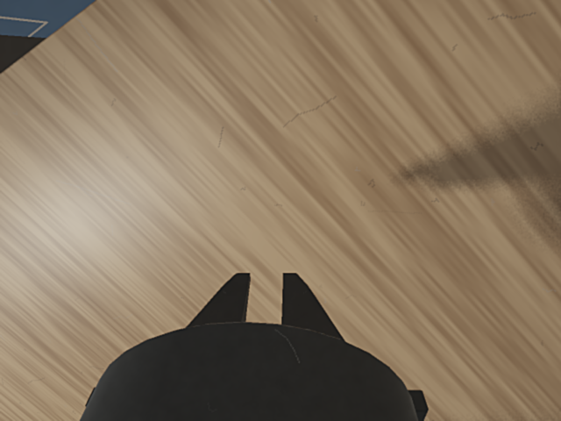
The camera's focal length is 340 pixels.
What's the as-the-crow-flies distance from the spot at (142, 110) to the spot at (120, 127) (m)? Approximately 0.018 m.
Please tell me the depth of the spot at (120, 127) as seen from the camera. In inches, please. I'd say 7.4 in.
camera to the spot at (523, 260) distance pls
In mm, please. About 162 mm.
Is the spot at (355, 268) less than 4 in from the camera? no
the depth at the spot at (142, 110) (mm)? 180 mm or so.
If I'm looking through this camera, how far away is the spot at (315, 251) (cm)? The camera is 18.8 cm from the spot at (315, 251).
